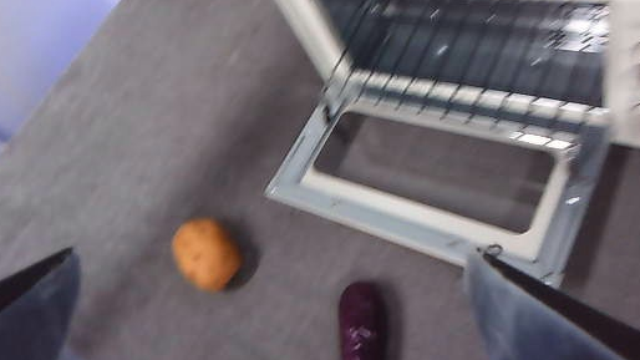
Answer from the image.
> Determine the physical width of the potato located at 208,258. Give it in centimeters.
8 centimeters.
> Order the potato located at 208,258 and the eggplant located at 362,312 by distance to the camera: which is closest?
The eggplant.
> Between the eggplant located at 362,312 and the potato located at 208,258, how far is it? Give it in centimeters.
17 centimeters.
